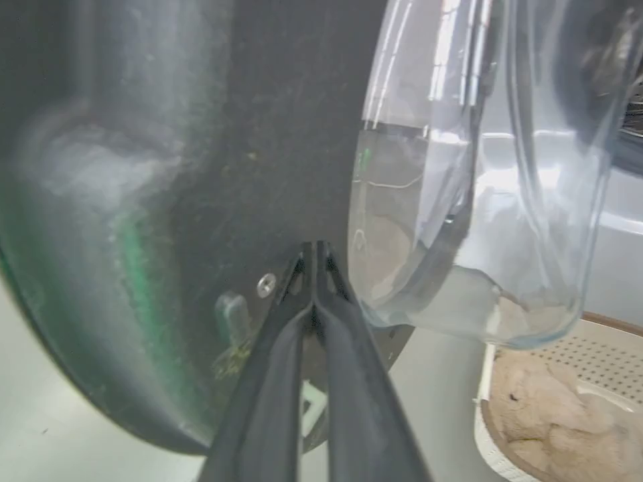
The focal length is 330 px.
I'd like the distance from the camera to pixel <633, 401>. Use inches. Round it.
roughly 18 inches
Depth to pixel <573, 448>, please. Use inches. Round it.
roughly 15 inches
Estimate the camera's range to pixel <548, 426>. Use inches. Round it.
roughly 16 inches
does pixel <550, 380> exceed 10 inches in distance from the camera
yes
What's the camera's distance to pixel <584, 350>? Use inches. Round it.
roughly 19 inches
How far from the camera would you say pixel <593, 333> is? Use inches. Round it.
roughly 18 inches
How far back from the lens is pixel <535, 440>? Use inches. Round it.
roughly 16 inches
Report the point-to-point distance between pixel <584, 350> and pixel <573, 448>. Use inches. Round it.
roughly 6 inches
